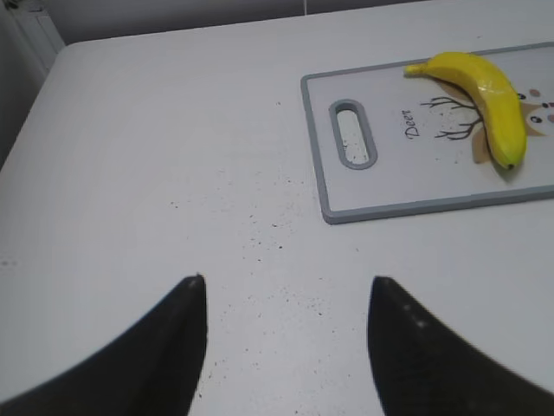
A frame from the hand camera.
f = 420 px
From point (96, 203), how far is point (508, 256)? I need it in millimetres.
About 395 mm
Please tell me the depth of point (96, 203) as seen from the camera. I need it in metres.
About 0.445 m
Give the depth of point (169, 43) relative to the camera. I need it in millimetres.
About 619 mm
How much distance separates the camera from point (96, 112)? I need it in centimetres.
About 53.9 cm
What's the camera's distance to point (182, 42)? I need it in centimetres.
About 61.9 cm
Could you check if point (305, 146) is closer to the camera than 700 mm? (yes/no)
Yes
